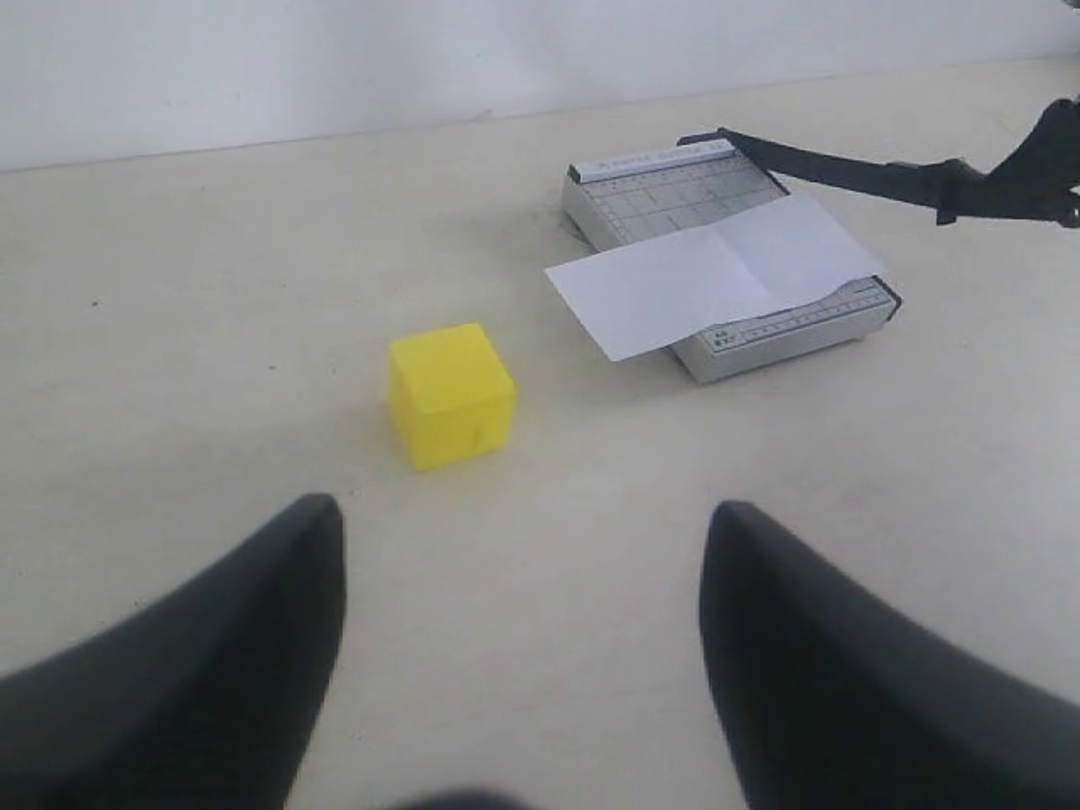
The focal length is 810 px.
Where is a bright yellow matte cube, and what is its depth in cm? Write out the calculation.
Location: (451, 387)
Edges: (434, 331), (469, 456)
Size in the image = √((469 - 434)² + (456 - 331)²) = 130 px
Real size ≈ 8.2 cm
Distance = focal length × real size / size in the image = 810 × 8.2 / 130 = 51.1 cm
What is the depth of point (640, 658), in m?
0.45
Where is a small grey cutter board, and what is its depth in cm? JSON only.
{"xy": [631, 198], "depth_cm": 67.5}
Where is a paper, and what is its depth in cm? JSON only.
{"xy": [782, 253], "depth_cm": 65.2}
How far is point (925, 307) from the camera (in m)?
0.69
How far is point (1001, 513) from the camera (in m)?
0.56
